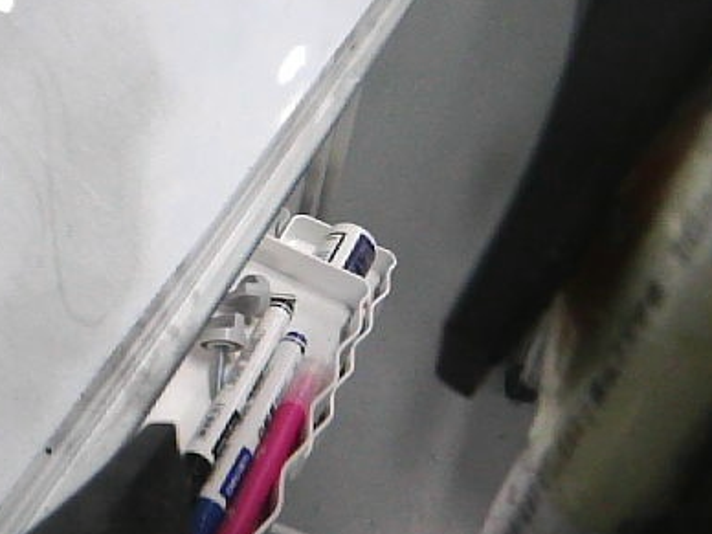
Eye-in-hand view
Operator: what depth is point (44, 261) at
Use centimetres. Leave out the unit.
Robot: 27.2
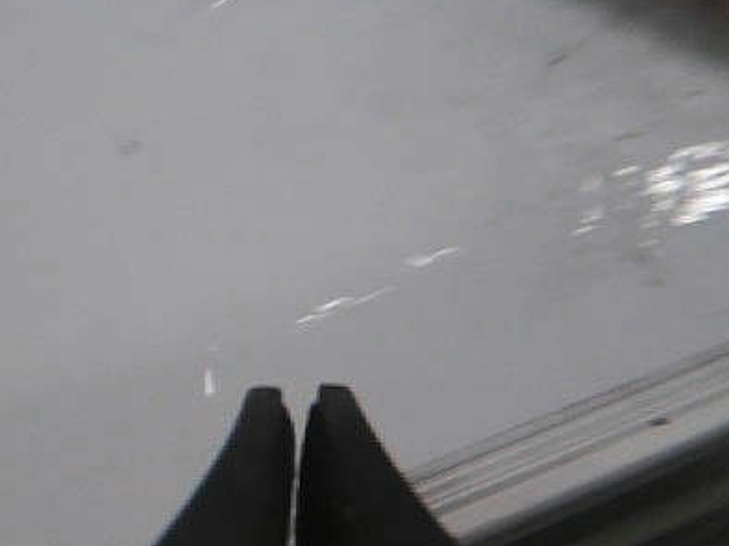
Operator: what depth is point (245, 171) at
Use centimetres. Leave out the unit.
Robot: 21.3
